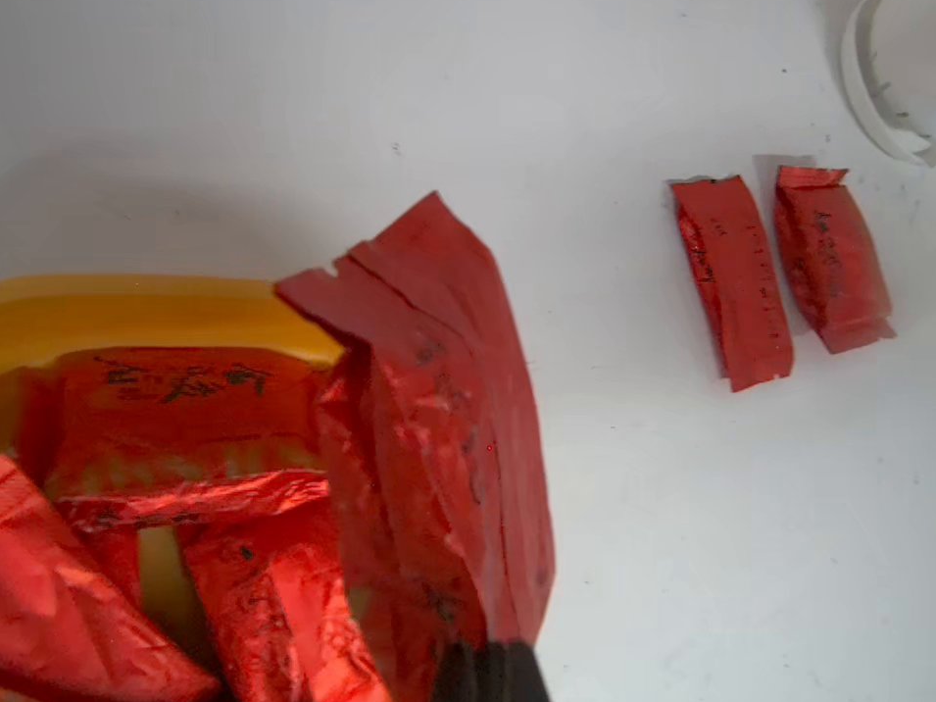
Work out how long the red foil tea bag at <830, 260> is. Answer in a sentence.
The overall length of the red foil tea bag at <830, 260> works out to 10.1 centimetres.
I'd like the distance from the camera to the red foil tea bag at <830, 260>. Answer in a sentence.
Judging by eye, the red foil tea bag at <830, 260> is 36.8 centimetres from the camera.
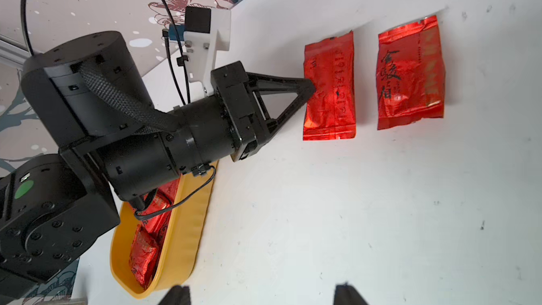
Work out how long the red tea bag at <409, 68> is. Answer in a sentence.
The overall length of the red tea bag at <409, 68> works out to 9.9 centimetres.
I'd like the distance from the camera to the red tea bag at <409, 68>. Answer in a sentence.
Judging by eye, the red tea bag at <409, 68> is 25.0 centimetres from the camera.
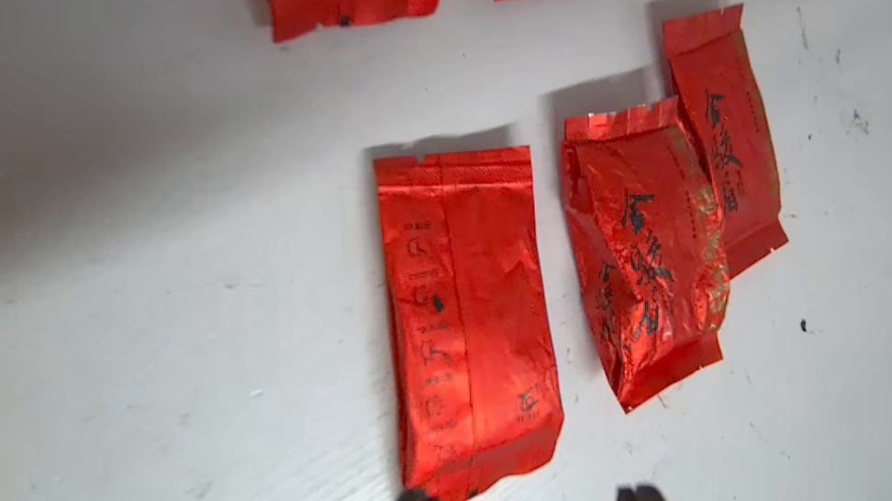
I'd like the distance from the camera to the red foil tea bag at <479, 396>. Answer in a sentence.
Judging by eye, the red foil tea bag at <479, 396> is 19.1 centimetres from the camera.
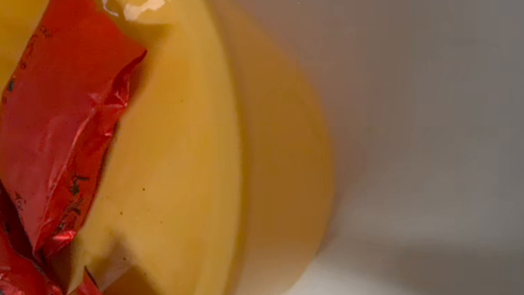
I'd like the distance from the camera to the red foil tea bag at <67, 90>. Answer in a sentence.
Judging by eye, the red foil tea bag at <67, 90> is 16.3 centimetres from the camera.
